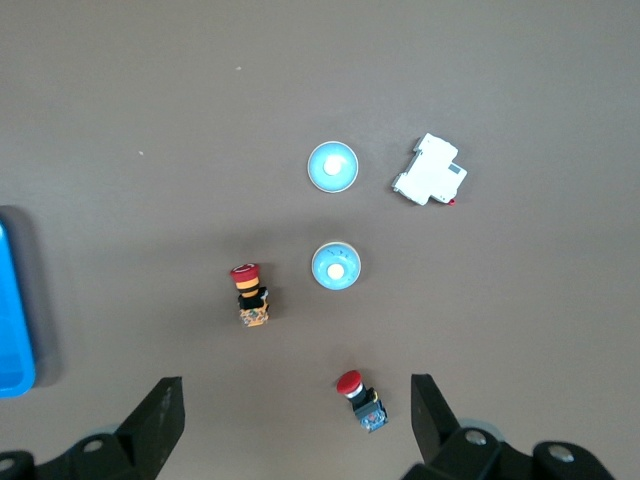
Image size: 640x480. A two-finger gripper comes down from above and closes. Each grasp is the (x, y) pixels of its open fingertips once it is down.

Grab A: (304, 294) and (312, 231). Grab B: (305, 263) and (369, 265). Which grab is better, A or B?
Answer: B

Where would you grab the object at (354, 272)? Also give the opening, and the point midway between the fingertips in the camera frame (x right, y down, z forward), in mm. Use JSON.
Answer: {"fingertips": [[306, 265], [367, 266]], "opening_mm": 80, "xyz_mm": [19, 32, 507]}

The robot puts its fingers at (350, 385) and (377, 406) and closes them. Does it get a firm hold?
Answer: No

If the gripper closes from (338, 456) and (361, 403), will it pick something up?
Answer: No

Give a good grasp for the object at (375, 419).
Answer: [[346, 406], [381, 385]]

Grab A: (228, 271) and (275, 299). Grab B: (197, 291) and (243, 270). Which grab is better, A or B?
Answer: A

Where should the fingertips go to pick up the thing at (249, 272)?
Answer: [[233, 296], [274, 289]]

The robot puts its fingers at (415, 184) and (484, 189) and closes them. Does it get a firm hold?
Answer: No

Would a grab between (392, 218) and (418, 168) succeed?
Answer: No

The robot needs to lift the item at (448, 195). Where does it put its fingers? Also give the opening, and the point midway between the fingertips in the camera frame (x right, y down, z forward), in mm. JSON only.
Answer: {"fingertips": [[430, 132], [431, 205]], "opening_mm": 90, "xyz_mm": [136, -90, 484]}

